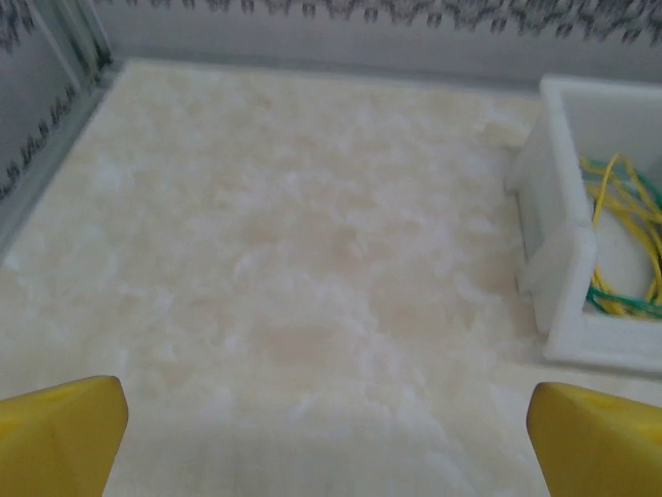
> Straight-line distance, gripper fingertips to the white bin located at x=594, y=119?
30.1 centimeters
